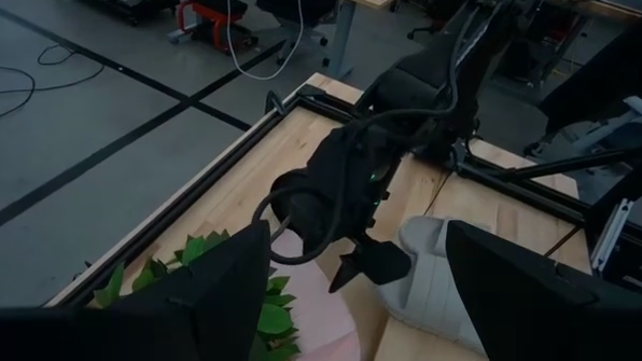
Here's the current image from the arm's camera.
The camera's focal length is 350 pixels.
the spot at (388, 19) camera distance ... 4027 mm
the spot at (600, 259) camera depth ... 699 mm
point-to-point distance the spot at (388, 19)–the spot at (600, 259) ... 3907 mm
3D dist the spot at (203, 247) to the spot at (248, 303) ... 295 mm
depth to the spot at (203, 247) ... 359 mm
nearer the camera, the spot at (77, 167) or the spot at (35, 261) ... the spot at (35, 261)
